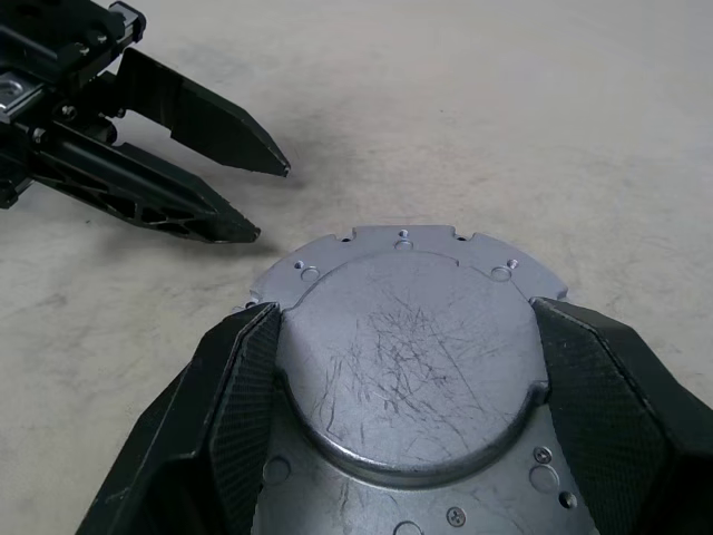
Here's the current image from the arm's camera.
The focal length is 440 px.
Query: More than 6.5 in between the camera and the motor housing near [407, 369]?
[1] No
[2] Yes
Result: 1
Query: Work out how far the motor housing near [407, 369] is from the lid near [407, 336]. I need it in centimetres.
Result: 0.8 cm
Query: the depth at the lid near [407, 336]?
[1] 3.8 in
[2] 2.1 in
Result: 1
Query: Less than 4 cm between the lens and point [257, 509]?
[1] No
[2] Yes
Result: 1
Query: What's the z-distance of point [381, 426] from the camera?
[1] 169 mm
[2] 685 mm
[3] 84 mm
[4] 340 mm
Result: 3
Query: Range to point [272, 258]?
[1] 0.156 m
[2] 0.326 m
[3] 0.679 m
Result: 1
